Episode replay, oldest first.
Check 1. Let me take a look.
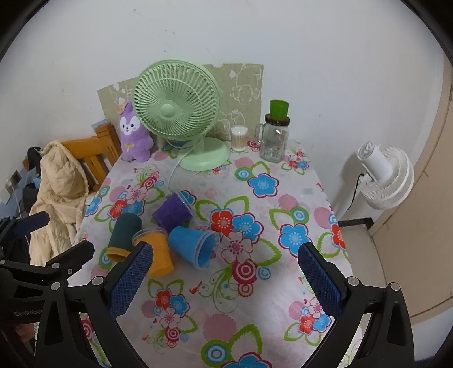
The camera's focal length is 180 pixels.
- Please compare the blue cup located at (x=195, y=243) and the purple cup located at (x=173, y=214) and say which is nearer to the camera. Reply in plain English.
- Looking at the blue cup located at (x=195, y=243) and the purple cup located at (x=173, y=214), the camera sits closer to the blue cup.
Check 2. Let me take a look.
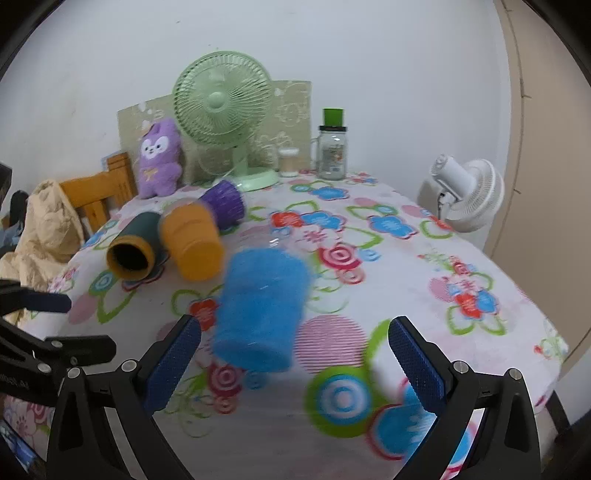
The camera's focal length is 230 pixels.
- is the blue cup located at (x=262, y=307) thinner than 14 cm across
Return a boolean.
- true
